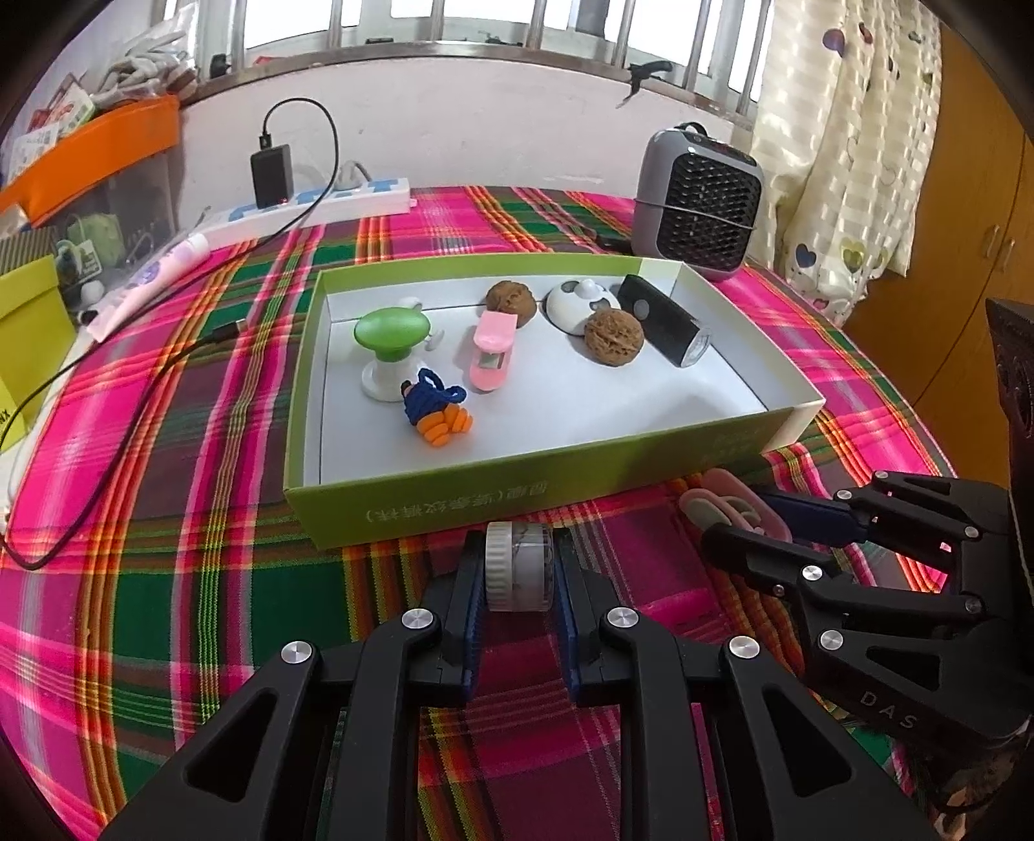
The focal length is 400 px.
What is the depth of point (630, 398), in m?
0.191
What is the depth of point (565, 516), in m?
0.143
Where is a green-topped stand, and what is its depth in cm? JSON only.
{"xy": [390, 336], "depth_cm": 15.3}
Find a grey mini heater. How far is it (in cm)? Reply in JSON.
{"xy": [700, 200], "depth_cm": 25.7}
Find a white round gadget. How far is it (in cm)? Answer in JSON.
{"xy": [578, 304], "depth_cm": 21.4}
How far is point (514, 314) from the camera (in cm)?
20.3
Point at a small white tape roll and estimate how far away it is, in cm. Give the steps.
Location: (517, 566)
Edge pixels: (484, 567), (551, 567)
Span in the image = 551 - 484 = 67 px
Physical span ≈ 1.8 cm
Distance = focal length · physical span / span in the image = 400 · 1.8 / 67 = 10.7 cm
